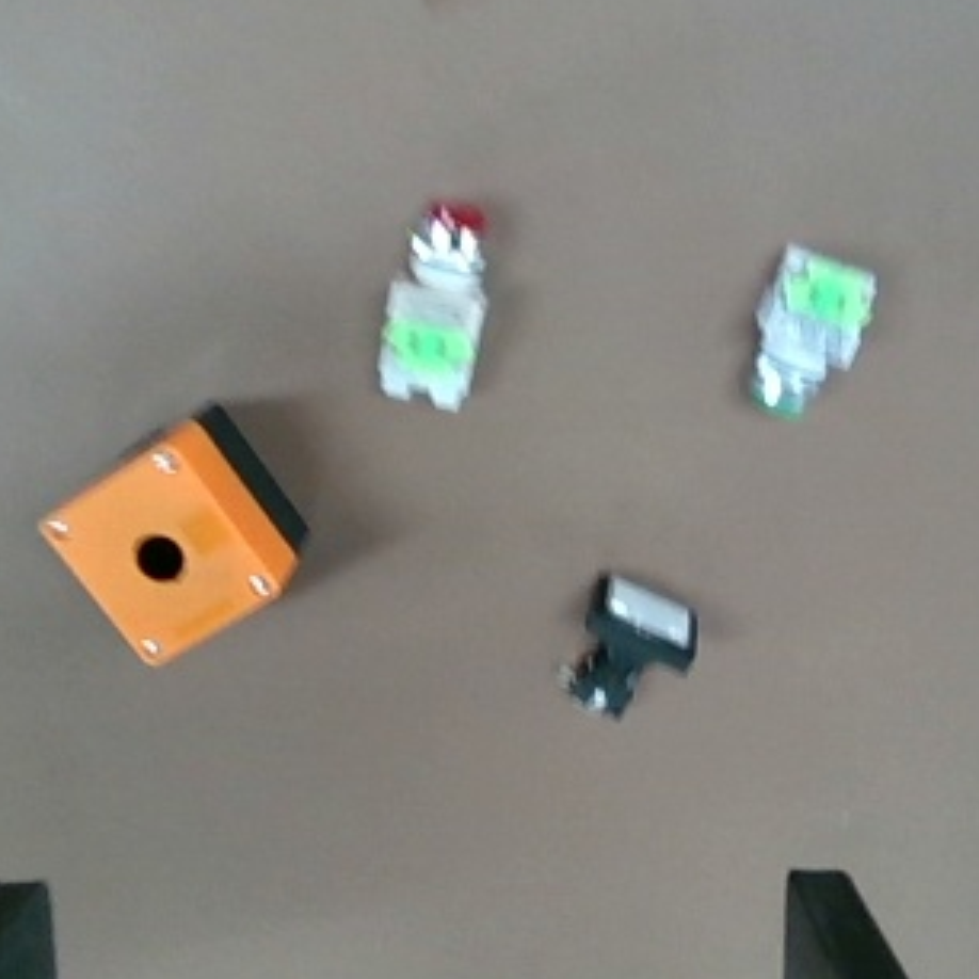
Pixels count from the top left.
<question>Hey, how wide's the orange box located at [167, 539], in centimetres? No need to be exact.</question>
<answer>roughly 9 cm</answer>
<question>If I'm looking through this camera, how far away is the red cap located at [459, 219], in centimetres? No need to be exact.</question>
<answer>Maybe 51 cm.</answer>
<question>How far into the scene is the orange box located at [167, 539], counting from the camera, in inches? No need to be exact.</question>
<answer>The camera is 21 in from the orange box located at [167, 539].</answer>
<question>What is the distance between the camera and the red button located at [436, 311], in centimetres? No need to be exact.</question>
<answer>Somewhere near 51 cm.</answer>
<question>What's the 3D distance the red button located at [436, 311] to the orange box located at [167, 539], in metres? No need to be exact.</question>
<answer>0.15 m or so.</answer>
